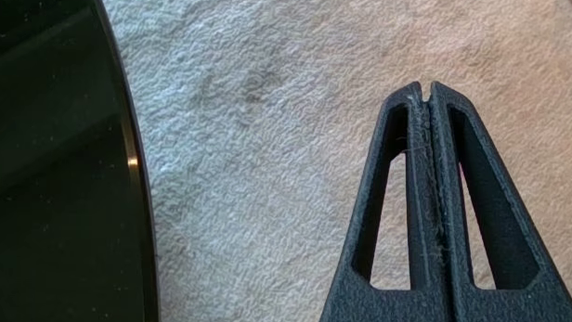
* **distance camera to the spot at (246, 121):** 704 millimetres
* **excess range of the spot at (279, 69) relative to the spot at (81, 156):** 446 millimetres
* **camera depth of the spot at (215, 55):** 718 millimetres
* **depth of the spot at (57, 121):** 264 millimetres
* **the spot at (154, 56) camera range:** 727 millimetres
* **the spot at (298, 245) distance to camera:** 679 millimetres
